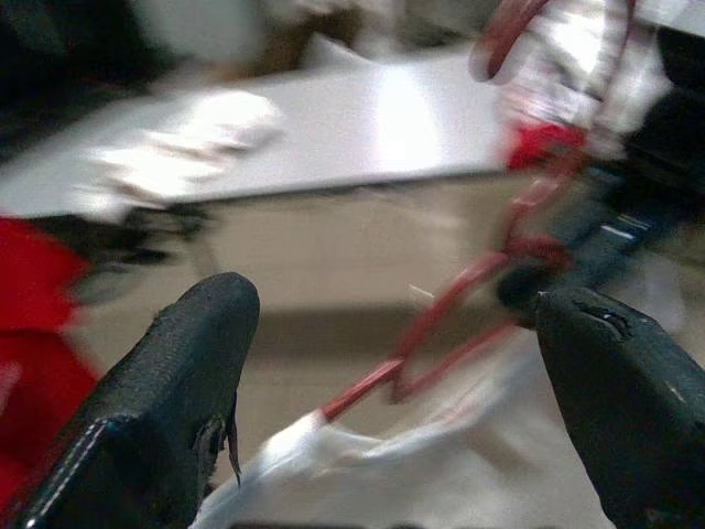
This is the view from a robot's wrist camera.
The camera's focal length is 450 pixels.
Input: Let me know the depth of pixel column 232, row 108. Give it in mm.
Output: About 740 millimeters from the camera.
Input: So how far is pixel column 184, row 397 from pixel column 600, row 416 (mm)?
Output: Approximately 69 millimeters.
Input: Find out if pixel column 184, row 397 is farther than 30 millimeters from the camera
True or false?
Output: true
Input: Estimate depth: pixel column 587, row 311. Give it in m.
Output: The depth is 0.083 meters.
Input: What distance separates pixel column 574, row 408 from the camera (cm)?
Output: Somewhere near 8.5 centimeters.
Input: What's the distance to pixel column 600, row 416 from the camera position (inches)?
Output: Maybe 3.0 inches.
